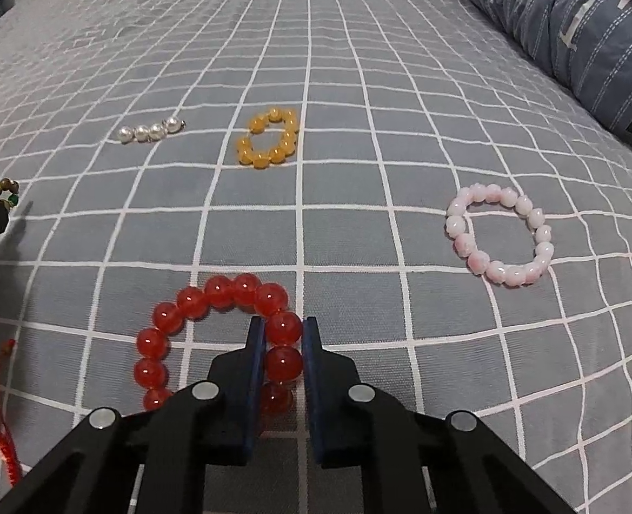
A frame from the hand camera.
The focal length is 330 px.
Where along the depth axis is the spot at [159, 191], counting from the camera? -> Approx. 176 millimeters
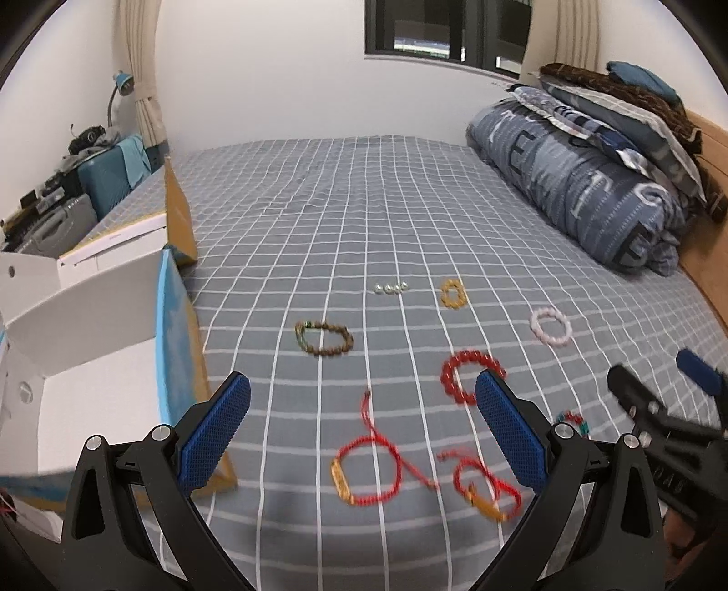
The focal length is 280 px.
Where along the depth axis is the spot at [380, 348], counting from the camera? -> Approx. 311 millimeters
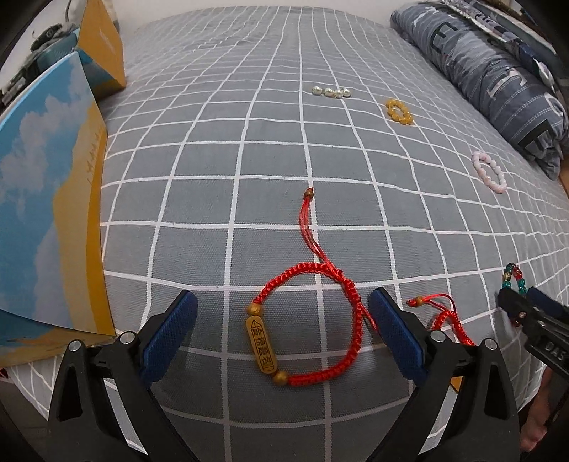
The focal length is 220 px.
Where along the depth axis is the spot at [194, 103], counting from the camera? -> Approx. 195 millimeters
